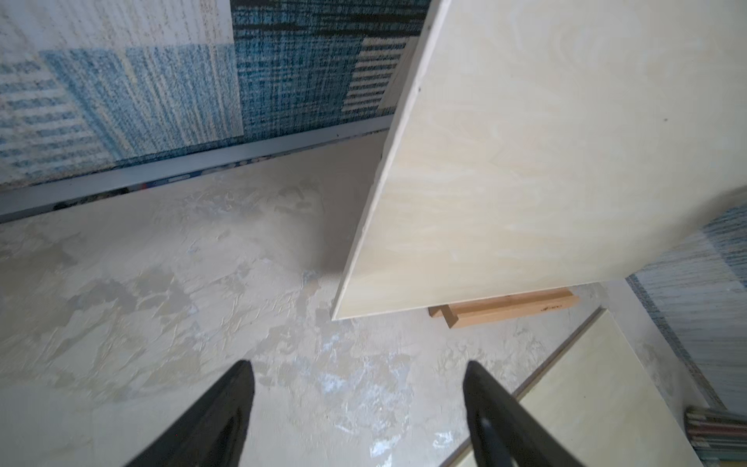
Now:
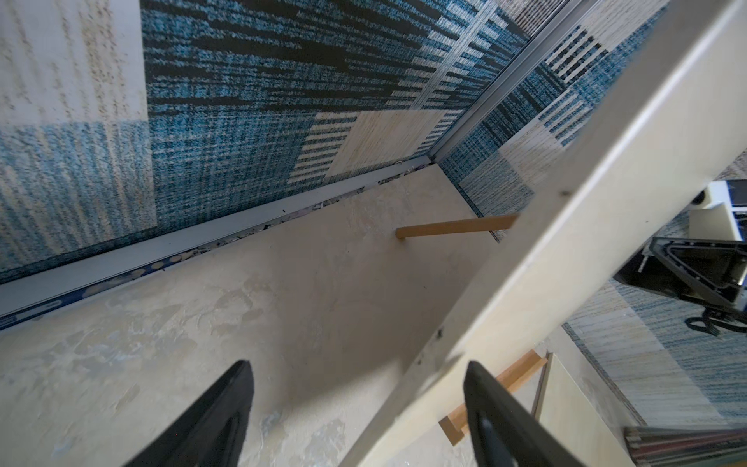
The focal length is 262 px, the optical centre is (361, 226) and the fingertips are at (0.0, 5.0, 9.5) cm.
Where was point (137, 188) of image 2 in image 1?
[230, 100]
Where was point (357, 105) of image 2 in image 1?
[405, 30]
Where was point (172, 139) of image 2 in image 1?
[250, 60]
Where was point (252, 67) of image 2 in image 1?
out of view
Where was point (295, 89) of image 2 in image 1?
[341, 14]
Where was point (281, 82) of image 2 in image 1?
[328, 8]
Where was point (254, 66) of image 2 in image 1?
out of view
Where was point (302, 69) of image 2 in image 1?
out of view
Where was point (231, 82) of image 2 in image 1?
[288, 9]
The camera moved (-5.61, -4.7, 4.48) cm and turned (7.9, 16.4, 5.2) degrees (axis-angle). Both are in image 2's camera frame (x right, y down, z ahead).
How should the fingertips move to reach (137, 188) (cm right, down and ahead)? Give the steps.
Match in image 1: (230, 100)
Lens distortion: small, but non-square pixels can throw off triangulation
Estimated depth ≈ 19.7 cm
Right of the camera ≈ -16.9 cm
Down from the camera ≈ -2.7 cm
From the fingertips = (right, down, depth) - fingertips = (-16.9, -2.7, 19.7) - (0.0, 5.0, 9.5) = (-16.9, -7.7, 10.2) cm
If I closed now, would that point be between the fingertips? no
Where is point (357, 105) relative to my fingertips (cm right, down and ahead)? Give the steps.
Match in image 1: (405, 30)
Lens distortion: small
Corrected for the turn = (405, 30) rotated by (-7.9, -16.4, -5.2) degrees = (314, 81)
Parallax in x = 314 - 357 = -43 px
Pixels from centre = 314 - 361 = -47 px
Depth = (focal length · move right - pixels from centre · move ahead) / parallax = (262 · (-5.61) - (-47) · 4.48) / (-43) = (-1469.82 - (-210.56)) / (-43) = -1259.26 / (-43) = 29.3 cm
Right of the camera ≈ -0.4 cm
Down from the camera ≈ -12.8 cm
From the fingertips = (right, down, depth) - fingertips = (-0.4, -12.8, 29.3) - (0.0, 5.0, 9.5) = (-0.4, -17.8, 19.8) cm
If I closed now, would that point be between the fingertips? no
